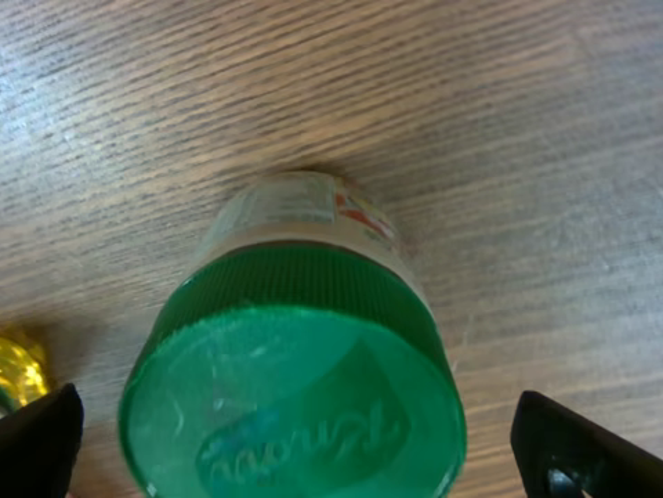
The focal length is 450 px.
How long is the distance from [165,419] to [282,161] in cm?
9.0

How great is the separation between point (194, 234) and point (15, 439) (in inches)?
3.66

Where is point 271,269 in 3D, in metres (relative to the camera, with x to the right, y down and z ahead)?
(-0.011, 0.004, 0.080)

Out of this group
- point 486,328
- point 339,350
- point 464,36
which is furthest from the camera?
point 486,328

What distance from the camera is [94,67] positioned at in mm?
131

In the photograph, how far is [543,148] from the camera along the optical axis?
14.6cm

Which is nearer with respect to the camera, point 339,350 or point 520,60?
point 339,350

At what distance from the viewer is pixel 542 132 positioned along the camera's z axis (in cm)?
14.3

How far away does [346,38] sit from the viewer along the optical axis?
13.0 cm

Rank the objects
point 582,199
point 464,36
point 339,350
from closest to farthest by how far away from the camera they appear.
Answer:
point 339,350 < point 464,36 < point 582,199

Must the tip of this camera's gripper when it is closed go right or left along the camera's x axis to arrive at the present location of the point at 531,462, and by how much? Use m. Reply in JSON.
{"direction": "right", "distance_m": 0.047}

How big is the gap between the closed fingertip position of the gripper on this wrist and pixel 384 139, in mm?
88

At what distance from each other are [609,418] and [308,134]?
0.170 m

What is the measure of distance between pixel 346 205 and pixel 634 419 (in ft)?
0.545

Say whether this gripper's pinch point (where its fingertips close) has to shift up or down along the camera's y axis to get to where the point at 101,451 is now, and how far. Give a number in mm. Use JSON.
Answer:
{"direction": "down", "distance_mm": 59}

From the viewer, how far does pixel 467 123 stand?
14.2 centimetres

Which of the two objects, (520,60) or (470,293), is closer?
(520,60)

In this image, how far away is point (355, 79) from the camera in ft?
0.444

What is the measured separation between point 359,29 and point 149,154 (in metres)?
0.076

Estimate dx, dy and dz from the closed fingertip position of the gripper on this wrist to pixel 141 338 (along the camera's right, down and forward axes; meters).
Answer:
(-0.068, 0.001, 0.078)

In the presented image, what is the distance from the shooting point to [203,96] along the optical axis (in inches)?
5.34

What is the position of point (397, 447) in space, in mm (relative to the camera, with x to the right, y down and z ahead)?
(12, 36, 83)

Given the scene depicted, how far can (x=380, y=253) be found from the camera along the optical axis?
9.7cm

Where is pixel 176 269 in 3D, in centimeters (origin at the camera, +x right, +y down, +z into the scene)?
(-5.7, 0.7, 16.0)

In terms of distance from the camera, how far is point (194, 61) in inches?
5.18

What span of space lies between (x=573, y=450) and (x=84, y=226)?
154 millimetres

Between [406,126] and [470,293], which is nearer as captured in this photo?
[406,126]
